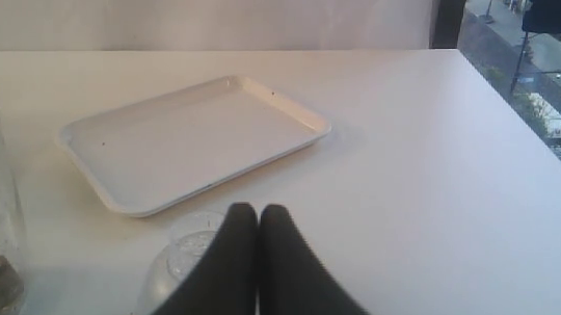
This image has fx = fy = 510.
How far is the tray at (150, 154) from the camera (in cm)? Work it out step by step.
True span ~ 23.6 cm
Edges: (86, 176), (301, 105)
Span in pixels = sqrt((301 - 86)**2 + (176 - 105)**2) = 226 px
Depth = focal length * true span / span in pixels = 510 * 23.6 / 226 = 53.3 cm
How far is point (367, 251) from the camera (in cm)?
37.8
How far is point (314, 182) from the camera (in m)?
0.455
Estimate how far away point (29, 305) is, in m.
0.341
